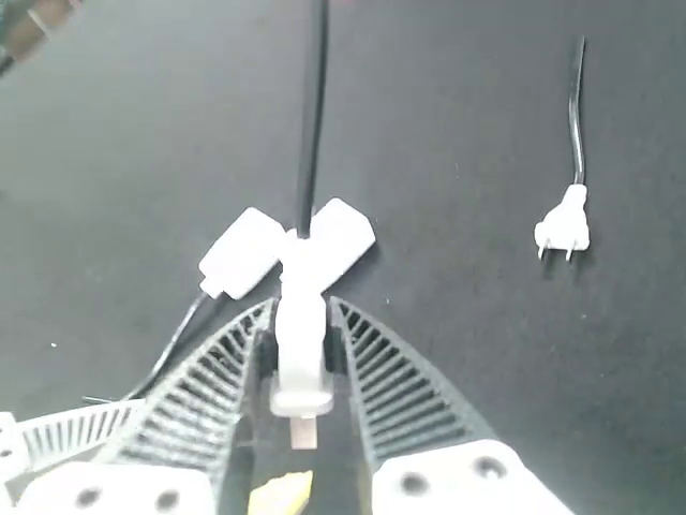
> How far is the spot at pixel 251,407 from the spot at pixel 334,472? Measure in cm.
Around 14.2 cm.
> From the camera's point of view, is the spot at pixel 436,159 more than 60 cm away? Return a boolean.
False
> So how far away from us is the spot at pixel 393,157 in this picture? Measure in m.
It's 0.311 m away.
